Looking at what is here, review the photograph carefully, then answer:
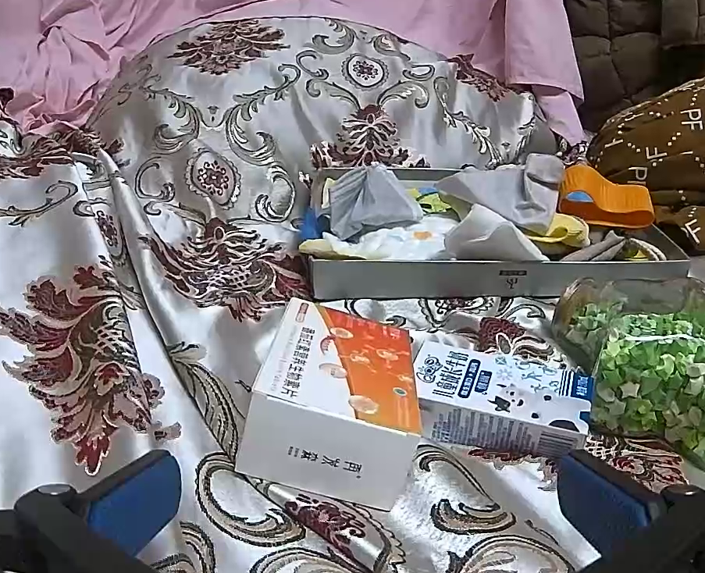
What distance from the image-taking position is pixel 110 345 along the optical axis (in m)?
0.25

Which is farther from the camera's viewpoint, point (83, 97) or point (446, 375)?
point (83, 97)

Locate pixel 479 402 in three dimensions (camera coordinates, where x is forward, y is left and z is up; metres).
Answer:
(0.309, -0.069, -0.063)

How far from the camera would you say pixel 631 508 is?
0.313ft

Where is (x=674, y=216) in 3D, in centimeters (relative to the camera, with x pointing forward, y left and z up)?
(54.9, -34.0, 7.8)

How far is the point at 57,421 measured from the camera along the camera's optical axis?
218 mm

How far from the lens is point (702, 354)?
0.30 m

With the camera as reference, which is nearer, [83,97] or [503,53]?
[83,97]

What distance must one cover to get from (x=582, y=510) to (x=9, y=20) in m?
1.17

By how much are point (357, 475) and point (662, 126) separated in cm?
57.1

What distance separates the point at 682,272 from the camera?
0.46 metres

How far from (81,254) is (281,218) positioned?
29.4cm

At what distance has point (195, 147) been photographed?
0.59 m

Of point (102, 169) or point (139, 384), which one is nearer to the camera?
point (139, 384)

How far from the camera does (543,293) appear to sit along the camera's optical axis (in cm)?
46.5

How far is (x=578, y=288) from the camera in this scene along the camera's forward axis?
1.241 ft

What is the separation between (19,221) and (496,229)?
34.4 cm

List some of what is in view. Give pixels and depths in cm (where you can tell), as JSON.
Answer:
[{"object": "clear jar", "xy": [671, 375]}, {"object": "shallow rectangular grey tray", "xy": [488, 277], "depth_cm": 45.6}, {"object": "orange fabric band", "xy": [605, 199]}]
